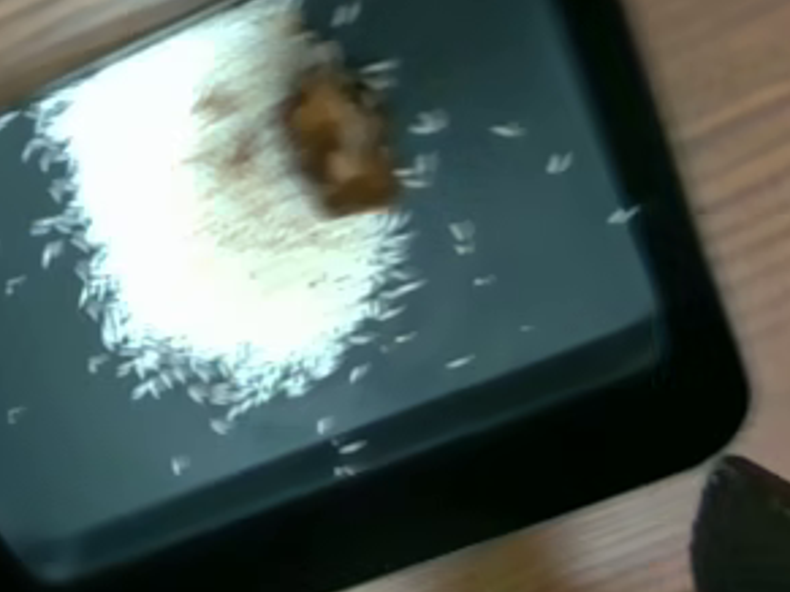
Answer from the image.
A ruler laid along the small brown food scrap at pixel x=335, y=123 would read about 4.5 centimeters.
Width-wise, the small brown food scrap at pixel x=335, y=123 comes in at 2.7 centimeters.
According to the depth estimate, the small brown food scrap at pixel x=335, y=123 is 24.8 centimeters from the camera.
